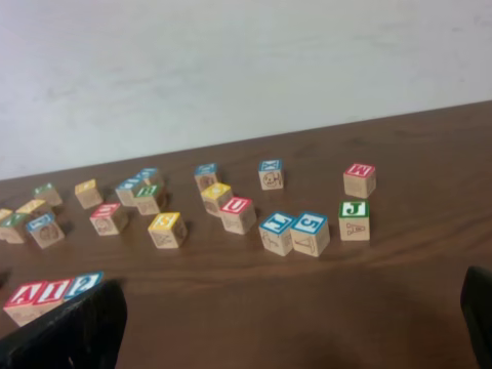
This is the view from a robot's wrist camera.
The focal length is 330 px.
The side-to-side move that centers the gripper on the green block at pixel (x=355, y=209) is 0.071 meters right.
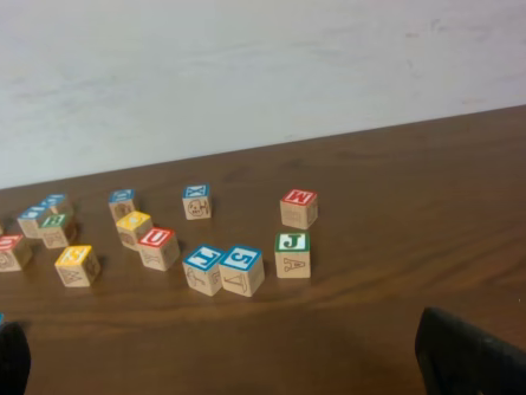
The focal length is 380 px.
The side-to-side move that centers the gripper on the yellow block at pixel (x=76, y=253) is 0.141 meters left.
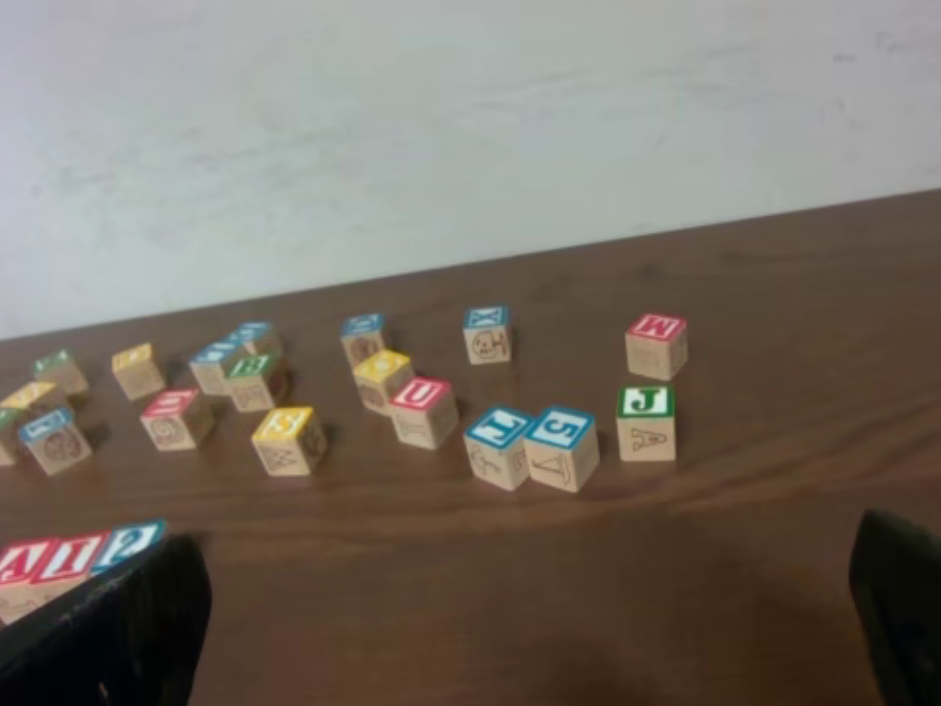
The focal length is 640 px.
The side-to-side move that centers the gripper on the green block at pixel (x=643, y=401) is 0.069 meters right.
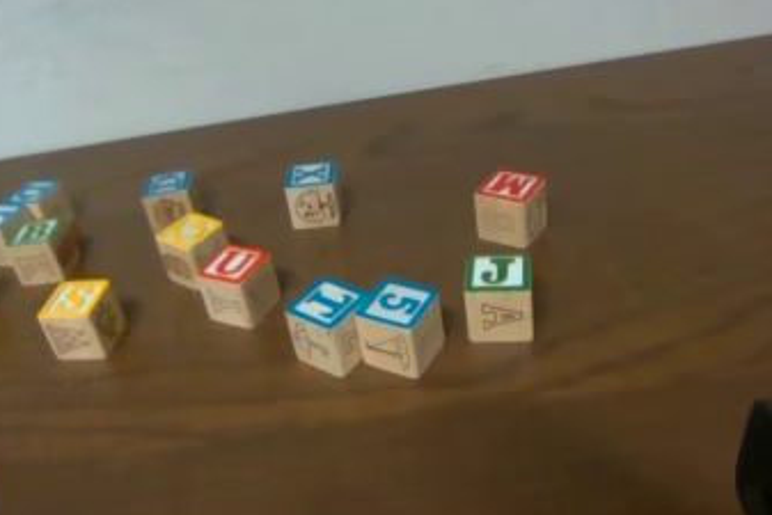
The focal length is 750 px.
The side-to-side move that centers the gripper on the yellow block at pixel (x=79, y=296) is 0.140 meters left.
